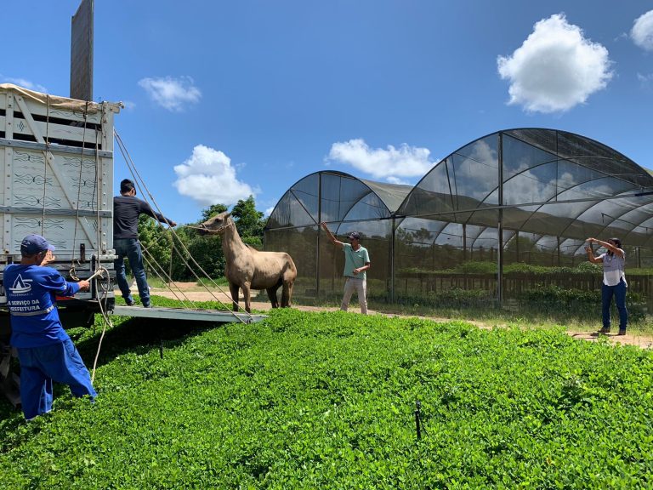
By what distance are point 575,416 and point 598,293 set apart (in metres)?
8.93

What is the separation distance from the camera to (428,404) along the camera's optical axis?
13.2ft

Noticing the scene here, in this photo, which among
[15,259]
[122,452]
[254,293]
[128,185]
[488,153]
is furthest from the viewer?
[254,293]

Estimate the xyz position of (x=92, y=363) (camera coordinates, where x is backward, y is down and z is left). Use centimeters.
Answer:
(-785, 209, 412)

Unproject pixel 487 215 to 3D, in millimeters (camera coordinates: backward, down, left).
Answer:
(-12680, -833, -4578)

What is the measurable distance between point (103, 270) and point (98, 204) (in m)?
0.92

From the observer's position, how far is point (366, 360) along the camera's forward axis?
5.33 m

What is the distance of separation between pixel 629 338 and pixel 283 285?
273 inches

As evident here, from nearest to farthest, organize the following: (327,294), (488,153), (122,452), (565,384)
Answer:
(565,384) → (122,452) → (488,153) → (327,294)

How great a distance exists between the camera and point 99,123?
6297mm

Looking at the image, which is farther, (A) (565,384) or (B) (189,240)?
(B) (189,240)

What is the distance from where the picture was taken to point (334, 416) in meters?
4.19

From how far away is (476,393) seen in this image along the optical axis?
401 cm

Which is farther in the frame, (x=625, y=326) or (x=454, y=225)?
(x=454, y=225)

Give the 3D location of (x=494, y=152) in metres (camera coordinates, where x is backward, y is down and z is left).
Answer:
(-12.48, -2.58, -4.70)

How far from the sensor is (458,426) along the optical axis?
357 cm

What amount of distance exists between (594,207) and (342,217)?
8.23 m

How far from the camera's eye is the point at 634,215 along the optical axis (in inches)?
428

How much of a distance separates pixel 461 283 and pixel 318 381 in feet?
30.1

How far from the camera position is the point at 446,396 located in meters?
4.11

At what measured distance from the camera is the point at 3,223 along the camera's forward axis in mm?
5547

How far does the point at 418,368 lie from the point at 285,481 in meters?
1.93

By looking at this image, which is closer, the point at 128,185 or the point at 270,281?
the point at 128,185
